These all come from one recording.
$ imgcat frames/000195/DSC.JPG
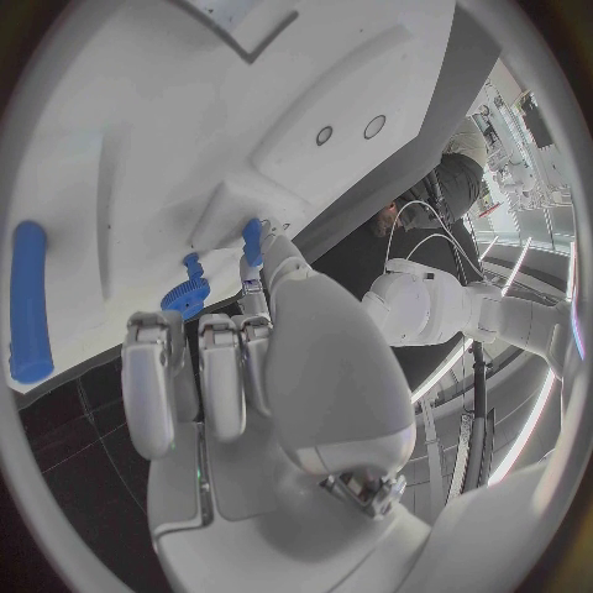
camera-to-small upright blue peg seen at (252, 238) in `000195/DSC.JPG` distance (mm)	129
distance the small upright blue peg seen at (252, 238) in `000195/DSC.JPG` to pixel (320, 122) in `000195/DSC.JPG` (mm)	84
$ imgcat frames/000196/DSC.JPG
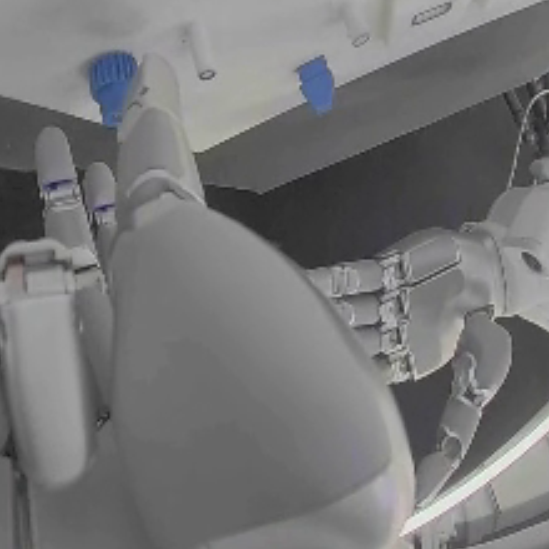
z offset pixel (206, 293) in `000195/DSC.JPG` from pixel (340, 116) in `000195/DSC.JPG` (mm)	110
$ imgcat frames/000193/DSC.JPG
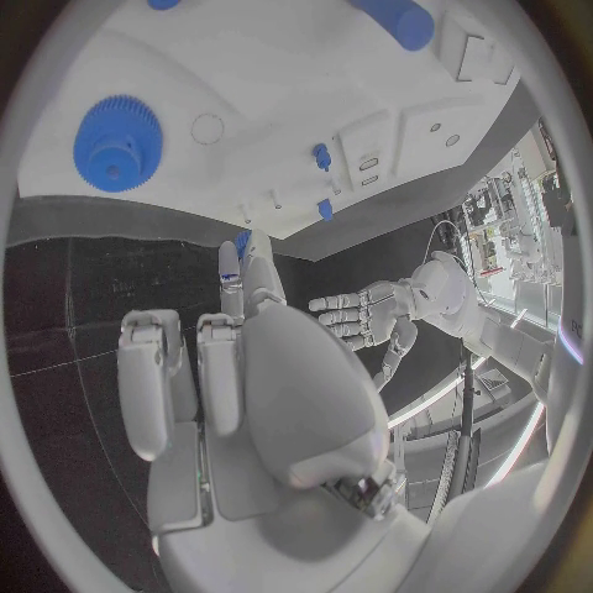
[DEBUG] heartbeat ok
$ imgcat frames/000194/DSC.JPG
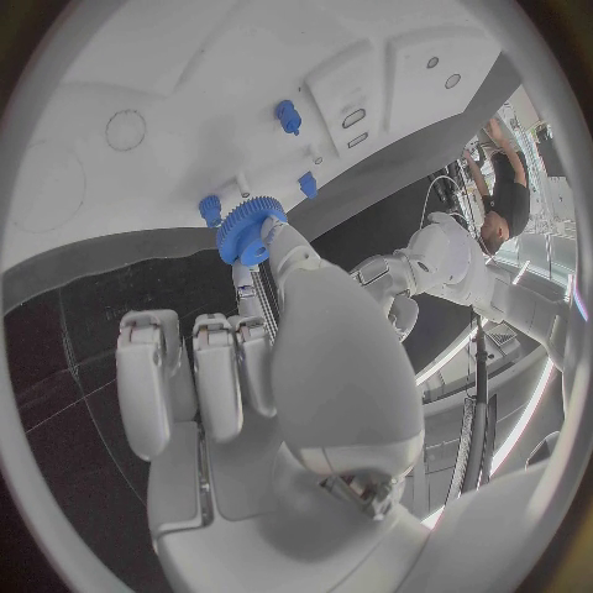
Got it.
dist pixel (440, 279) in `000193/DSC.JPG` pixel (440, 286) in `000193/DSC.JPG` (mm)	9
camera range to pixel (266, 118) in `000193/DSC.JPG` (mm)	88
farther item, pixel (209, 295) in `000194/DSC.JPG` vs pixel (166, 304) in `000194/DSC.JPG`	pixel (209, 295) in `000194/DSC.JPG`
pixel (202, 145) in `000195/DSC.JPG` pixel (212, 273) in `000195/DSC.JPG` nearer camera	pixel (202, 145) in `000195/DSC.JPG`
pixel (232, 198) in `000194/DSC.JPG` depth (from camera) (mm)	169
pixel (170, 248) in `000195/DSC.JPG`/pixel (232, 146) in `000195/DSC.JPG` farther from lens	pixel (170, 248) in `000195/DSC.JPG`
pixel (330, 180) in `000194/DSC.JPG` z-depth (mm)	243
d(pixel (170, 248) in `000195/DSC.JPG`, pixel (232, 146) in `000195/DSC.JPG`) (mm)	74
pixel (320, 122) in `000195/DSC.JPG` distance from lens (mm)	74
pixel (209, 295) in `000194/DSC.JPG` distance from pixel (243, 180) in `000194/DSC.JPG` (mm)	626
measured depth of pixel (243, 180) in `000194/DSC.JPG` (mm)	141
